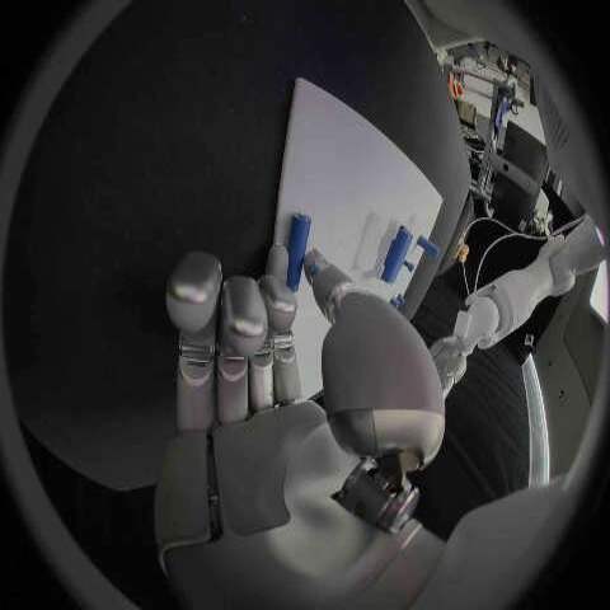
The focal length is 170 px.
<question>Estimate the camera's range to the small blue peg at (299, 249). Use inches. Leave out the unit.</question>
<answer>5.1</answer>
<question>What's the depth to the surface at (217, 233) (inches)? Leave out the unit.</question>
<answer>4.2</answer>
<question>Given the surface at (392, 250) and the surface at (430, 209), return the one closer to the camera.</question>
<answer>surface at (392, 250)</answer>
<question>Out of the surface at (155, 403) and the surface at (379, 237), which is closer in?</question>
<answer>surface at (155, 403)</answer>
<question>Taking 4 inches as the threshold, is the surface at (362, 278) beyond it from the camera? Return a boolean.</question>
<answer>true</answer>
<question>Camera-to-surface at (332, 245) range (inches)? Leave out the unit.</question>
<answer>6.4</answer>
<question>Give the 3D distance separating the surface at (155, 403) and the small blue peg at (299, 249). Use inches. Leave out the unit.</question>
<answer>8.1</answer>
